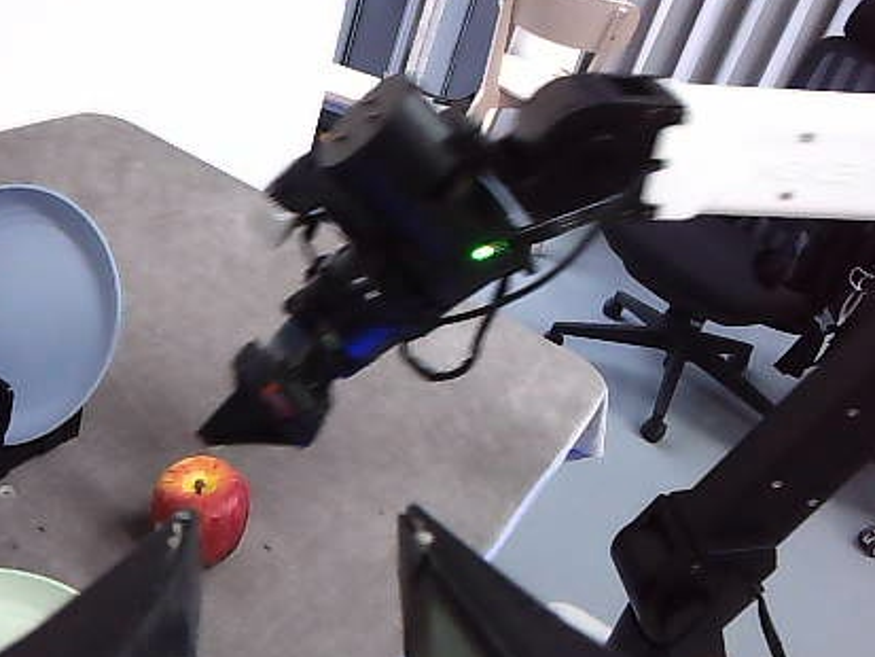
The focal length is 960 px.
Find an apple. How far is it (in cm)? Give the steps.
Pixel: (202, 484)
Edges: (166, 471), (242, 535)
Apparent size = sqrt((242 - 166)**2 + (535 - 471)**2) = 99 px
True size ~ 7.0 cm
Distance from the camera = focal length * true size / apparent size = 960 * 7.0 / 99 = 67.9 cm
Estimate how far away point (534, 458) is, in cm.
89.4
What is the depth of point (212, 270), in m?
1.033
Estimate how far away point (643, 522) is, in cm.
63.3
